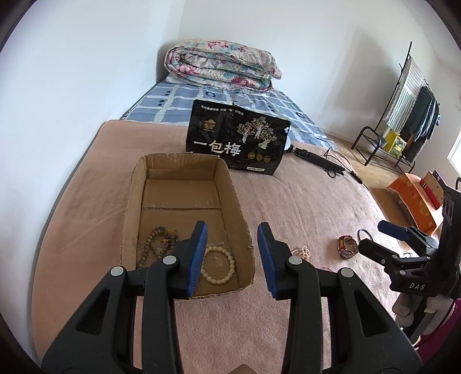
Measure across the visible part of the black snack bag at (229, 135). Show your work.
Real span ≈ 23.6 cm
Opposite edges: (188, 124), (284, 151)
Span in pixels = √((284 − 188)² + (151 − 124)²) = 100 px
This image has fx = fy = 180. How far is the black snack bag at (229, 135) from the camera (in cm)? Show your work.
Distance = focal length × real span / span in pixels = 180 × 23.6 / 100 = 42.5 cm
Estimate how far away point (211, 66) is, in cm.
90.2
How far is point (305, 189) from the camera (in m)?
0.457
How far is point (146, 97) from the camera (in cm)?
72.6
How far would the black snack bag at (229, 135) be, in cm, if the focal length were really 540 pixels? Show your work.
Distance = focal length × real span / span in pixels = 540 × 23.6 / 100 = 127.4 cm
